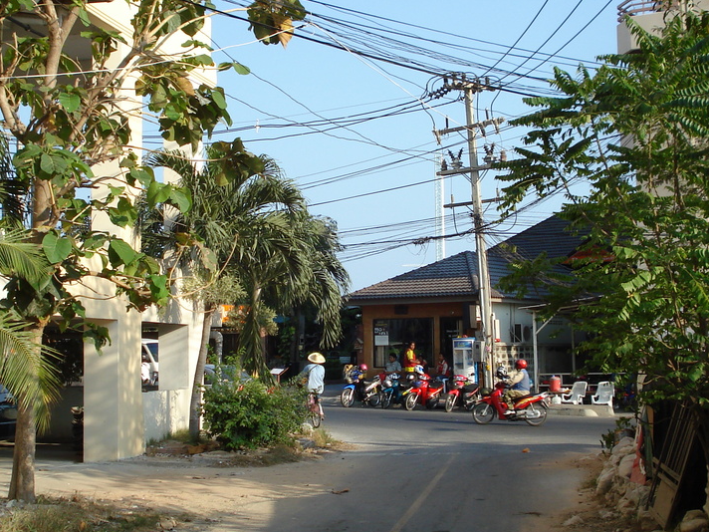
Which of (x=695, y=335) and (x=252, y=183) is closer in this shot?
(x=695, y=335)

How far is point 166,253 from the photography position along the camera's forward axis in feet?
64.5

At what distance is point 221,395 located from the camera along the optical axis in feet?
60.5

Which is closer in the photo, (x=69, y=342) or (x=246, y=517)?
(x=246, y=517)

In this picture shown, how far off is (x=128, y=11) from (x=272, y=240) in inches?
235

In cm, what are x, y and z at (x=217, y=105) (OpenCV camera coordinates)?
(-163, -191, 1120)

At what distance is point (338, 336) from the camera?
25.5 meters

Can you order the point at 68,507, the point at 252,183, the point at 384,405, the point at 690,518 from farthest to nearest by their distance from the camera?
the point at 384,405 → the point at 252,183 → the point at 68,507 → the point at 690,518

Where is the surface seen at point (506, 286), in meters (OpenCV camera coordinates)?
(1.40, 0.19, 8.79)

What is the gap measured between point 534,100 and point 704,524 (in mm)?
4717

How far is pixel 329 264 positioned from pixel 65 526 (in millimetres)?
15479

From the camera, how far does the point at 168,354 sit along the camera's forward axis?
67.4 ft

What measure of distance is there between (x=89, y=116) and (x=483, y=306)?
66.3 feet

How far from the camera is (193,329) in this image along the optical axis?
20.8m

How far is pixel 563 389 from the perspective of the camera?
3290 cm

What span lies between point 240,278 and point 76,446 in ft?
16.5

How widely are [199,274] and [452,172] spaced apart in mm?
13625

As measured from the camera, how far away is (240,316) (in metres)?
25.2

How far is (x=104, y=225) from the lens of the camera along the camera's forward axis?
16654 mm

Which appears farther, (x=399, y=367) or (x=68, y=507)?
(x=399, y=367)

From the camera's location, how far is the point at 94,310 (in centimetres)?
1633

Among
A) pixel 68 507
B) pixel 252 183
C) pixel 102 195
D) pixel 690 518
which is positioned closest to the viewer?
pixel 690 518

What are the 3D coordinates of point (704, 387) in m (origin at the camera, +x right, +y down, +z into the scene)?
(3.04, 1.05, 8.32)
